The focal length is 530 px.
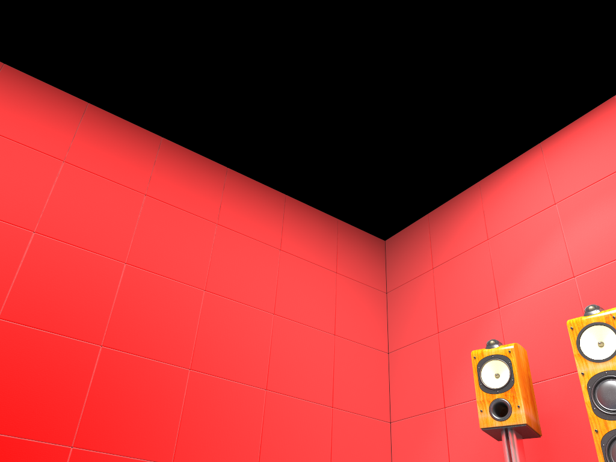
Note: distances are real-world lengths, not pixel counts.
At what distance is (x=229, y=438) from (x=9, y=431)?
1.09 m

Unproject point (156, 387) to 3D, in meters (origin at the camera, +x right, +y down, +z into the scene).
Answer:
(-0.81, 0.83, 2.84)

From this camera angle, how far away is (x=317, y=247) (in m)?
4.01

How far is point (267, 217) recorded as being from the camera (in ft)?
12.6

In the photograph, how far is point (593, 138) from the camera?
3129mm

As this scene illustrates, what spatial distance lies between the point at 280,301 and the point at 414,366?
1029 millimetres

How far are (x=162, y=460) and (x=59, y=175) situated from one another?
1.67m

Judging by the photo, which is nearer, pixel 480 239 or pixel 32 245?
pixel 32 245

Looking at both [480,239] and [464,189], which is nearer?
[480,239]

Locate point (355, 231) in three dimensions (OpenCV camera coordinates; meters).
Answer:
(0.38, 0.00, 4.34)

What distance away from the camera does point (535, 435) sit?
93.3 inches

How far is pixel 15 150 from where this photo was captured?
2.98m

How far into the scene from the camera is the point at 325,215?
421 cm

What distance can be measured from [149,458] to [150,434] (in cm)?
12

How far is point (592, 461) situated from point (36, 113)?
3.48m

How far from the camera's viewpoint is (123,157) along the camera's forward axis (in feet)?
11.0

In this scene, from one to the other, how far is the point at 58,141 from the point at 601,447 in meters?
3.11

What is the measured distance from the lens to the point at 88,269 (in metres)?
2.91

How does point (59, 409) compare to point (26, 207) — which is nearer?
point (59, 409)

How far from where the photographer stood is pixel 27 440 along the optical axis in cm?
240

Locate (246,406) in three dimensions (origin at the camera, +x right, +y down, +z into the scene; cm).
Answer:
(-35, 102, 310)

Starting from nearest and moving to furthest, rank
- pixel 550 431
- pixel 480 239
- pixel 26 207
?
1. pixel 550 431
2. pixel 26 207
3. pixel 480 239

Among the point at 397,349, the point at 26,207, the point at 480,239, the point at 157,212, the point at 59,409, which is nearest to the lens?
the point at 59,409
